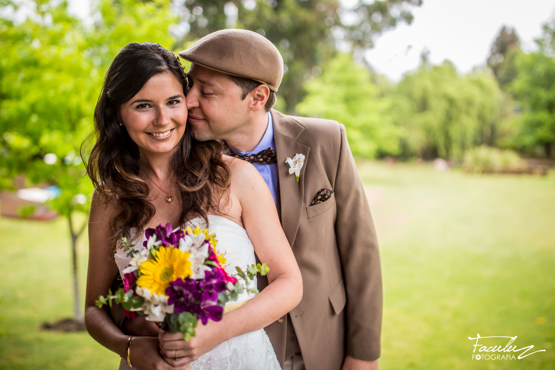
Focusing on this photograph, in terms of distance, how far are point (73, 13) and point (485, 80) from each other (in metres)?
18.2

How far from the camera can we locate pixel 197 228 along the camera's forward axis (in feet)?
4.37

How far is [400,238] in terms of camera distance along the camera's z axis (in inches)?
413

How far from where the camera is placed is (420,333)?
19.7 ft

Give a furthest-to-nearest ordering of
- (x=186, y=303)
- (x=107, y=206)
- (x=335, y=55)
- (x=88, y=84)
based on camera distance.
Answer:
(x=335, y=55) → (x=88, y=84) → (x=107, y=206) → (x=186, y=303)

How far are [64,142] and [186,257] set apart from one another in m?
4.12

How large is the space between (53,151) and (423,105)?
17372 mm

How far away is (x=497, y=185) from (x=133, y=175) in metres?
16.3

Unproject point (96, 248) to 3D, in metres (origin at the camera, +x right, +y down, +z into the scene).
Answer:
(-0.82, 0.29, 1.78)

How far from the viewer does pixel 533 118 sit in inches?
722

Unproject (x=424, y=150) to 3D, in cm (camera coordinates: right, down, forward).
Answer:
(728, -173, 1950)

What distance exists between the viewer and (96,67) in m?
4.89

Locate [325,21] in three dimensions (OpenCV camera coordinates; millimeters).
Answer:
(1657, -5704, 13742)

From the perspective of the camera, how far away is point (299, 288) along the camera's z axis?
169 cm

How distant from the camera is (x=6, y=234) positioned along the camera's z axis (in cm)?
1061

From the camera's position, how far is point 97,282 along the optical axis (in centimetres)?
180

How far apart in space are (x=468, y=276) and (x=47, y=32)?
27.5ft

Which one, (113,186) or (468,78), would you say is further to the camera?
(468,78)

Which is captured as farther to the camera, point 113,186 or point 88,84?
point 88,84

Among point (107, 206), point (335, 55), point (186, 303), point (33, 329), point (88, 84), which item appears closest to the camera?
point (186, 303)

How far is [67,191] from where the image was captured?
502cm

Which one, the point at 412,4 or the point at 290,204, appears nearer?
the point at 290,204

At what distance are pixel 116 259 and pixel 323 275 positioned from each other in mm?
1004
